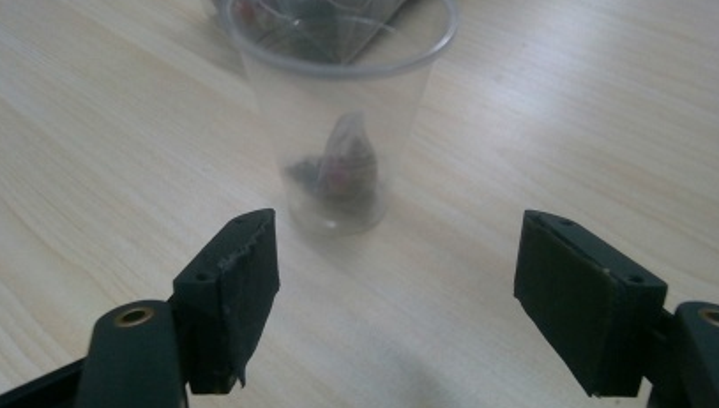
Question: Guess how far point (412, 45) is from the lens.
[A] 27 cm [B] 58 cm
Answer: A

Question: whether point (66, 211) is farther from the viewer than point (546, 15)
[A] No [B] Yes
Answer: A

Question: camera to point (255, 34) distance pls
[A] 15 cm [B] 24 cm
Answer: B

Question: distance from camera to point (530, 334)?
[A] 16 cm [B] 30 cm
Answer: A

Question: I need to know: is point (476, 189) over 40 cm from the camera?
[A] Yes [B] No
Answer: B

